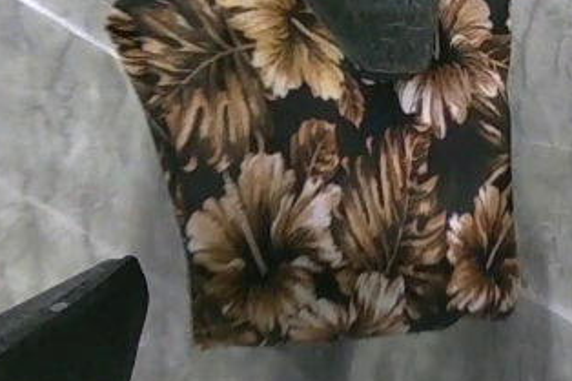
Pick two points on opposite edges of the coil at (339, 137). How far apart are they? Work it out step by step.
Real size ≈ 6.1 cm
Edge pixels: (152, 134), (510, 140)
Size in pixels = √((510 - 152)² + (140 - 134)²) = 358 px
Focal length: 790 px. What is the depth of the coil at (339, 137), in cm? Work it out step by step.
Depth = focal length × real size / size in pixels = 790 × 6.1 / 358 = 13.5 cm
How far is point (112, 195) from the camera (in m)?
0.189
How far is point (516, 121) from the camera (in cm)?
18.9
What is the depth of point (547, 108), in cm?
18.9
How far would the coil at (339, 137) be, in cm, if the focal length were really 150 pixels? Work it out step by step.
Depth = focal length × real size / size in pixels = 150 × 6.1 / 358 = 2.6 cm
